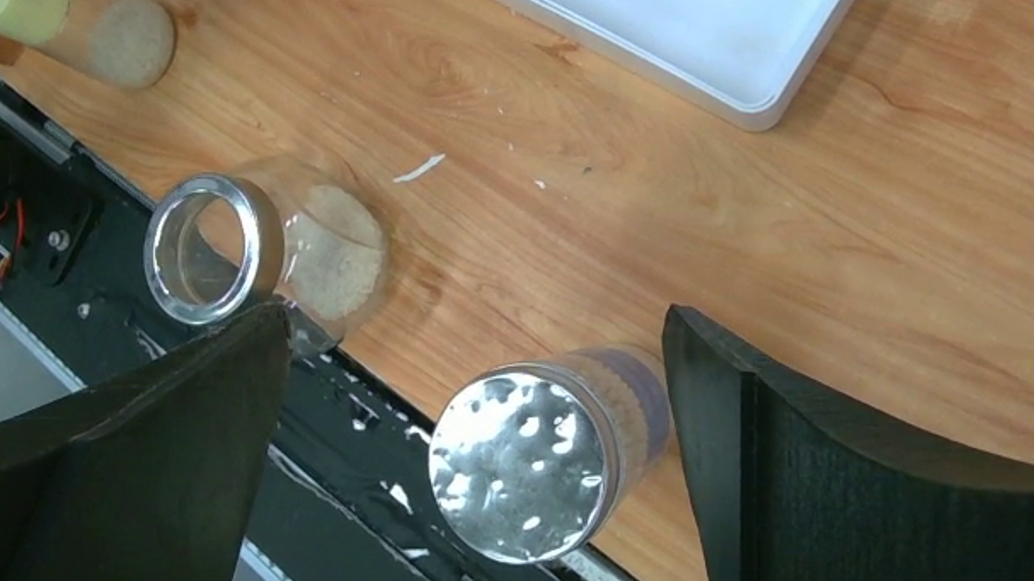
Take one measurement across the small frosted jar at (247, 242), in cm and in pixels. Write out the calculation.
Real span: about 11.6 cm
Endpoints: (153, 218), (386, 278)
Apparent span = sqrt((386 - 153)^2 + (278 - 218)^2) = 241 px
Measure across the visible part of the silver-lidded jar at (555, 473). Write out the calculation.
Real span: about 5.4 cm
Endpoints: (533, 361), (571, 548)
Apparent span = sqrt((571 - 533)^2 + (548 - 361)^2) = 191 px
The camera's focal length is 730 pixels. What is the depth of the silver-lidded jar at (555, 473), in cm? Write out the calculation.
Depth = focal length * real span / apparent span = 730 * 5.4 / 191 = 20.6 cm
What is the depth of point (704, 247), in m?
0.348
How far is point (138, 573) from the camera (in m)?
0.089
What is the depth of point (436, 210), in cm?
40.2
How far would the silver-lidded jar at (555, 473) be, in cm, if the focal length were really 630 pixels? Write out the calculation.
Depth = focal length * real span / apparent span = 630 * 5.4 / 191 = 17.8 cm
